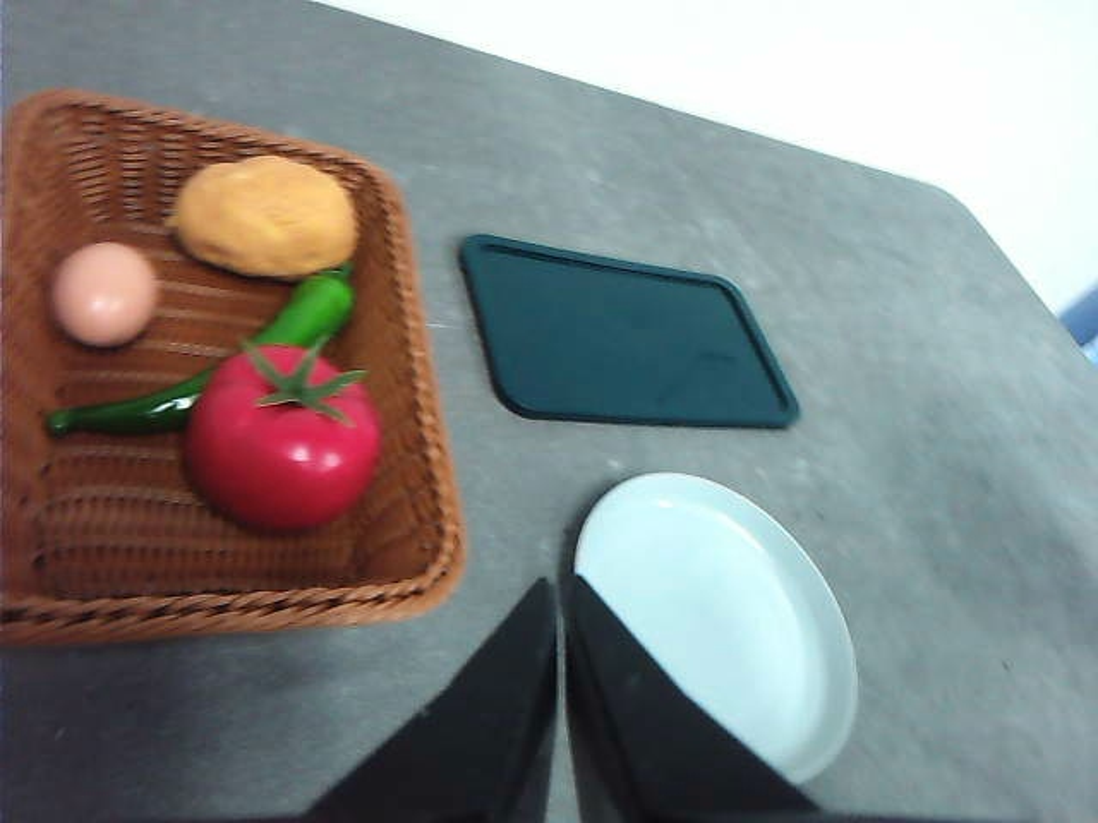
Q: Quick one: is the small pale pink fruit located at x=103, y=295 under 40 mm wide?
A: No
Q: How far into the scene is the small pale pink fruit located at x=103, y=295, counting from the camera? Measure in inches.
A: 14.1 in or so.
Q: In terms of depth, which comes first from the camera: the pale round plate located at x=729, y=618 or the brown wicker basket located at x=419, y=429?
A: The brown wicker basket is closer.
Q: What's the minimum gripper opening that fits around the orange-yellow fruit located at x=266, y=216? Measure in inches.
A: About 2.5 in.
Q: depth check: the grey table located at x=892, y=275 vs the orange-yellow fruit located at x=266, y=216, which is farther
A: Farther: the grey table
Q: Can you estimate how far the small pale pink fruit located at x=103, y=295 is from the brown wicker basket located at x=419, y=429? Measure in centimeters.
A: It's about 15.4 cm.
